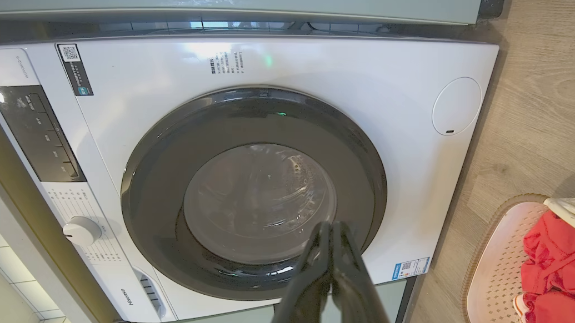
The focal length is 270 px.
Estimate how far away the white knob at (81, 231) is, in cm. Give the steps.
Real size ≈ 5.4 cm
Edges: (70, 219), (92, 242)
Size in pixels = √((92 − 70)² + (242 − 219)²) = 32 px
Distance from the camera = focal length × real size ÷ size in pixels = 270 × 5.4 ÷ 32 = 45.6 cm
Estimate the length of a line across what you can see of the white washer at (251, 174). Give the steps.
Real size ≈ 82.2 cm
Edges: (37, 183), (460, 167)
Size in pixels = √((460 − 37)² + (183 − 167)²) = 423 px
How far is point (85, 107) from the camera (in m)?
0.404
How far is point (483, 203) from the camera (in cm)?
61.5
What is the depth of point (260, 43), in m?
0.417
